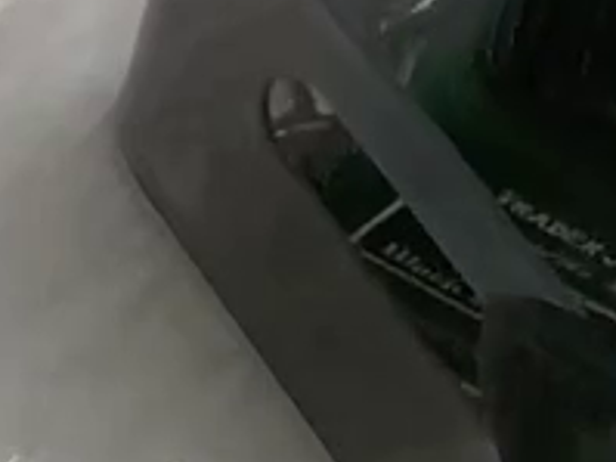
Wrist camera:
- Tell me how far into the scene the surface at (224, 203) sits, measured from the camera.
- Roughly 17.0 centimetres
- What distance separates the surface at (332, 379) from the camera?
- Roughly 17.6 centimetres
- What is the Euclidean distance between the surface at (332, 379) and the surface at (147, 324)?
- Roughly 3.6 centimetres
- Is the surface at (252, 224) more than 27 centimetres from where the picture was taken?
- Nope
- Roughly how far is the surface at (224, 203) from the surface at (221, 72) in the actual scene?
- Roughly 2.8 centimetres
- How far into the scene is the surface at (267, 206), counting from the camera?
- Roughly 16.0 centimetres
